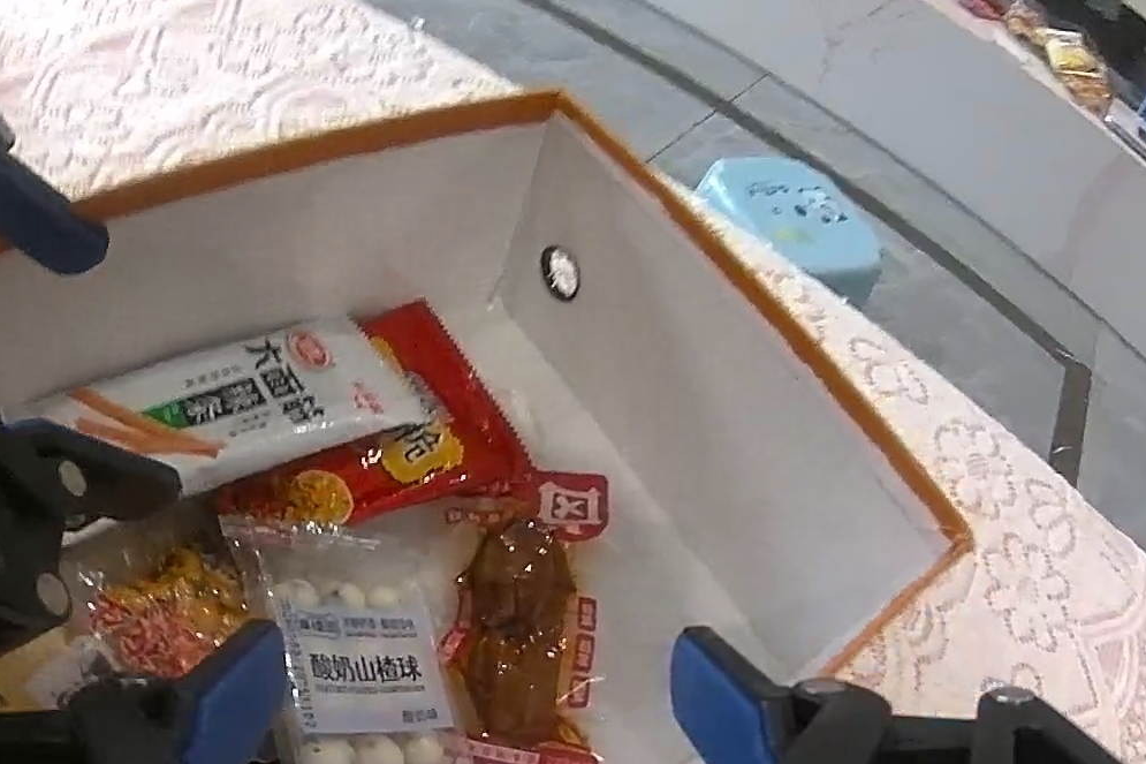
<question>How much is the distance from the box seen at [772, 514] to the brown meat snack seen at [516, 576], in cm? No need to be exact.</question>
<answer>9 cm</answer>
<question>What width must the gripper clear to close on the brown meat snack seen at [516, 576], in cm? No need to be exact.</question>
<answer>3 cm</answer>
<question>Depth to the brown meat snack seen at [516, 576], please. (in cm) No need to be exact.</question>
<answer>30 cm</answer>
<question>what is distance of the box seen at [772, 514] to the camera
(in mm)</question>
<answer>292 mm</answer>
